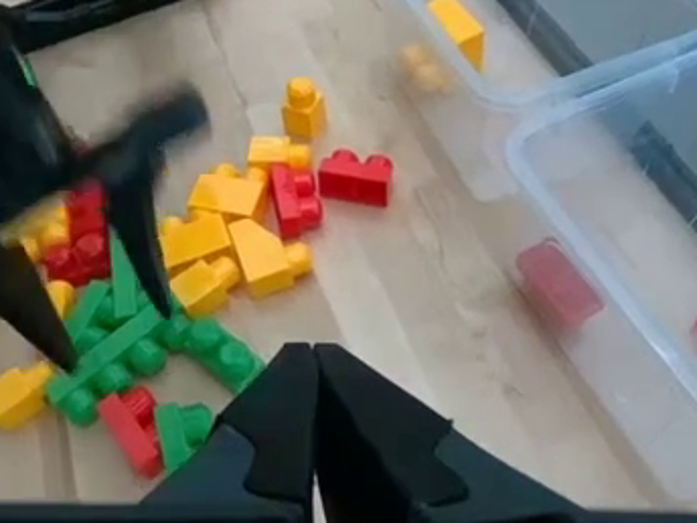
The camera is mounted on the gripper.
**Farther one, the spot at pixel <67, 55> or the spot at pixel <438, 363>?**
The spot at pixel <67, 55>

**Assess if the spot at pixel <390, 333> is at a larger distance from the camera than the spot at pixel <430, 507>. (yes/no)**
Yes

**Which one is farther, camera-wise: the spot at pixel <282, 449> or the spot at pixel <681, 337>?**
The spot at pixel <681, 337>

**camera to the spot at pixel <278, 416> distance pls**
75 mm

